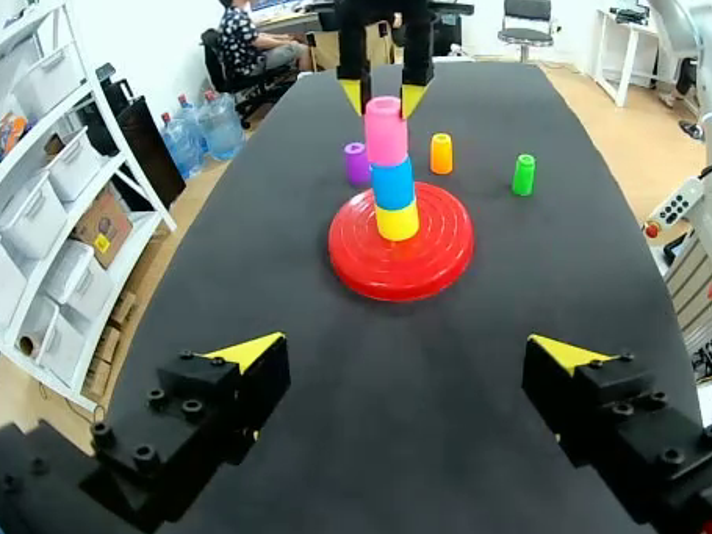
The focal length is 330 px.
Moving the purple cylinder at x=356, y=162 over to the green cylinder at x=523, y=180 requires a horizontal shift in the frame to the right.
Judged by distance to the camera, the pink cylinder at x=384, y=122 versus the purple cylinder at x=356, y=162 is closer.
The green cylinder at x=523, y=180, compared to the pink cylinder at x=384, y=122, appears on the right side in the image.
